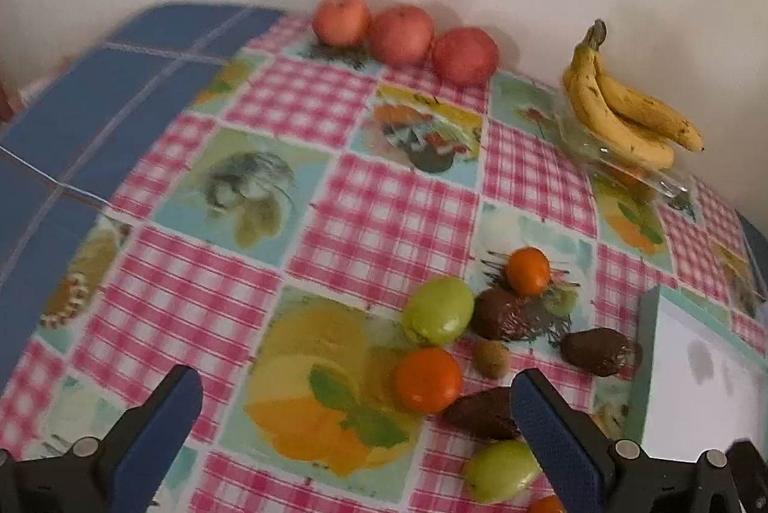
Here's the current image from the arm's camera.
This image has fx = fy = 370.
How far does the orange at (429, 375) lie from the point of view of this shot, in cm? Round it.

about 20 cm

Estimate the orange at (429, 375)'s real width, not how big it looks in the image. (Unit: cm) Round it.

about 4 cm

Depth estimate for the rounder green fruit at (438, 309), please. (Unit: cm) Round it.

about 21 cm

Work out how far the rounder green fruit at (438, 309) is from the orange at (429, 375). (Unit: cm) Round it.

about 4 cm

